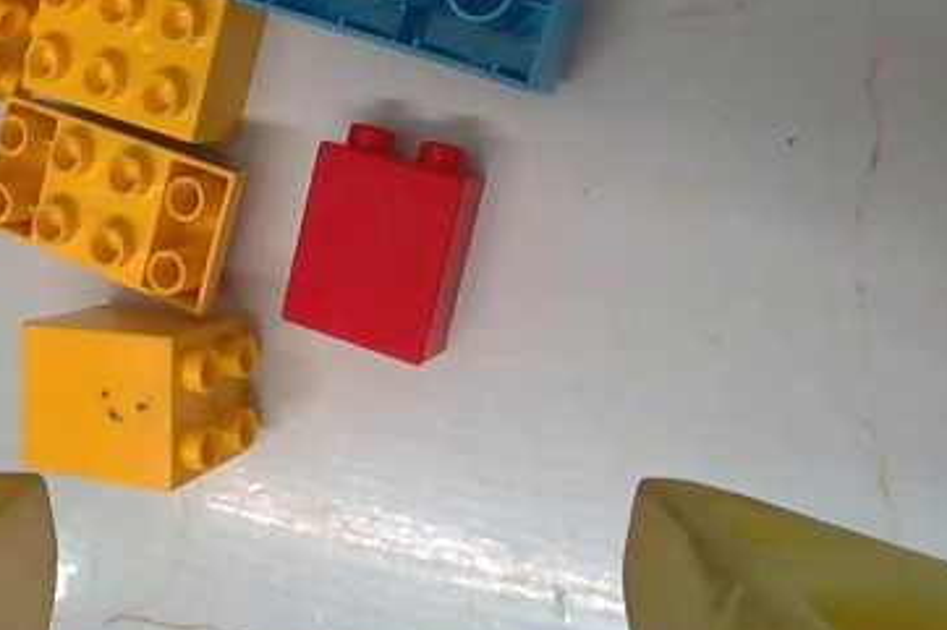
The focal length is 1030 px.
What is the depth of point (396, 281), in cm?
20.2
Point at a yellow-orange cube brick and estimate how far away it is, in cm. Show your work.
Position in the image: (137, 393)
Opposite edges: (22, 397), (255, 397)
Apparent size = 255 - 22 = 233 px
Physical size: about 5.0 cm
Distance from the camera = focal length * physical size / apparent size = 1030 * 5.0 / 233 = 22.1 cm
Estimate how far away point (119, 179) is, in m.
0.223
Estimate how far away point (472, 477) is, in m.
0.212
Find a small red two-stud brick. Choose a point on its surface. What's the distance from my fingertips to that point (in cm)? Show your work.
Where the fingertips would meet: at (342, 529), depth: about 9.4 cm
Small red two-stud brick: at (385, 244), depth: about 20.3 cm
Ahead = object depth - fingertip depth = 20.3 - 9.4 = 10.9 cm
Right of the fingertips: about 1.0 cm
Down from the fingertips: about -1.7 cm
Total distance = sqrt(ahead^2 + right^2 + down^2) = sqrt(10.9^2 + 1.0^2 + (-1.7)^2) = 11.1 cm
